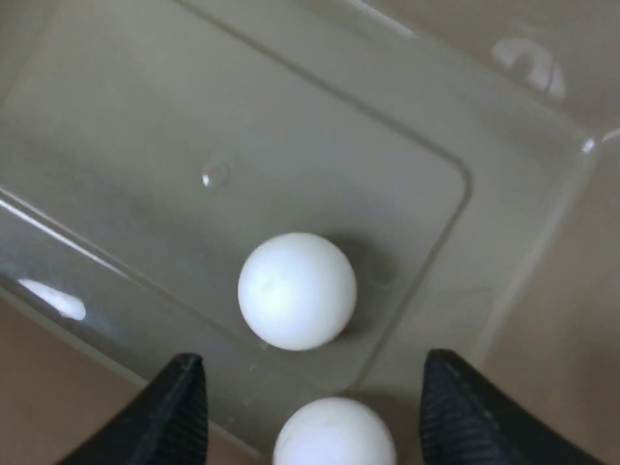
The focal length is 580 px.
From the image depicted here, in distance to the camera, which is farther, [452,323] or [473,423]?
[452,323]

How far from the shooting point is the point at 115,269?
0.218 m

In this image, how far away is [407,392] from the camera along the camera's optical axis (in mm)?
215

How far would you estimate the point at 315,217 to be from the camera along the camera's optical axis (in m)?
0.218

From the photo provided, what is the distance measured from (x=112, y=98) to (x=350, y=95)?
9.0 centimetres

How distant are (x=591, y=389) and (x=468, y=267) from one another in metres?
0.065

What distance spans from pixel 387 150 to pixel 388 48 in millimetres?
38

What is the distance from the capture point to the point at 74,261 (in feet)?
0.715

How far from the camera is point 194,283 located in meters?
0.217

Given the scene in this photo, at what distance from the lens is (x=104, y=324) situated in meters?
0.216

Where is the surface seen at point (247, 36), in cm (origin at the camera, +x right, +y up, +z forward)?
(-2.4, 7.4, 22.2)

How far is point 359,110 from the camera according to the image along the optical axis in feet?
0.722

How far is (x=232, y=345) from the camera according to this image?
21.6 cm

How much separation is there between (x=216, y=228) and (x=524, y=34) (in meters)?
0.128

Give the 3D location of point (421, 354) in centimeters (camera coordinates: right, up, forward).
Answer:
(4.1, -4.5, 21.6)

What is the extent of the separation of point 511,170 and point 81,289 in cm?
16.6

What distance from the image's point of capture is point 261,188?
0.219 m

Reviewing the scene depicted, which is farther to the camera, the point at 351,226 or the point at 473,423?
the point at 351,226

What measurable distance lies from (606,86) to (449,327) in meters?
0.098

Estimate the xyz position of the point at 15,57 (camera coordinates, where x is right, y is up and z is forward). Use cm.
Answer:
(-11.3, 6.7, 22.3)

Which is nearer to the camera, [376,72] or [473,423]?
[473,423]
